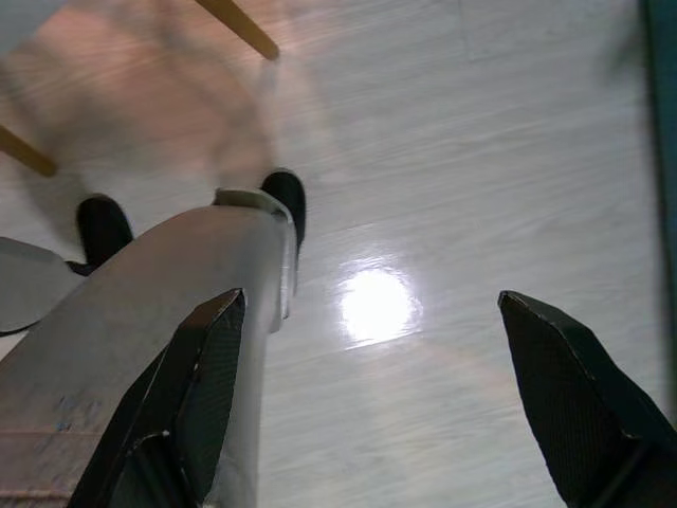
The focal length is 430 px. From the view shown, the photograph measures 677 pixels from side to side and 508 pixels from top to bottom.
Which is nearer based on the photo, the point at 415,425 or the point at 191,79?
the point at 191,79

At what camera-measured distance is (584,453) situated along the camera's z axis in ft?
0.247

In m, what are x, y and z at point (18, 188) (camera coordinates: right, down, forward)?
(-0.422, -0.080, 0.563)

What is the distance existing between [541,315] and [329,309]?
0.543m

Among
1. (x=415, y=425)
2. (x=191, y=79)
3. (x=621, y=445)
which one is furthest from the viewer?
(x=415, y=425)

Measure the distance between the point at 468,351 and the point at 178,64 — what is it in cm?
57.9

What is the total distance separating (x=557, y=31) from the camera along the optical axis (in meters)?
0.589

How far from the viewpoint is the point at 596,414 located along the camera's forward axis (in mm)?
72

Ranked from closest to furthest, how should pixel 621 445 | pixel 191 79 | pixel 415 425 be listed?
pixel 621 445, pixel 191 79, pixel 415 425

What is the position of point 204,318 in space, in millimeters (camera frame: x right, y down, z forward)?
(-28, 15, 91)

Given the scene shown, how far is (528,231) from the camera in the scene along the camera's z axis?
0.631m

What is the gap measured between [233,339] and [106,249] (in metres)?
0.546

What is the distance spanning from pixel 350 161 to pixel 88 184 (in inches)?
13.90

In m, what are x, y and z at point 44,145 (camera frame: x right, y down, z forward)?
(-0.384, -0.136, 0.559)

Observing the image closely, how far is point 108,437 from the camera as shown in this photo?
0.068m

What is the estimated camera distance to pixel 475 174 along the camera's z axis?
610 mm

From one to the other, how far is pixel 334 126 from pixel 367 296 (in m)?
0.246

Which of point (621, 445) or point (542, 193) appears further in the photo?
point (542, 193)

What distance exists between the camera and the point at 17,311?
1.253 ft

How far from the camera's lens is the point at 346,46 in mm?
566

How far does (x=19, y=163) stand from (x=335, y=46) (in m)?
0.441

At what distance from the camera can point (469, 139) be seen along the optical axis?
0.601 m

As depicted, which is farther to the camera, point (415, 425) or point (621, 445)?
point (415, 425)
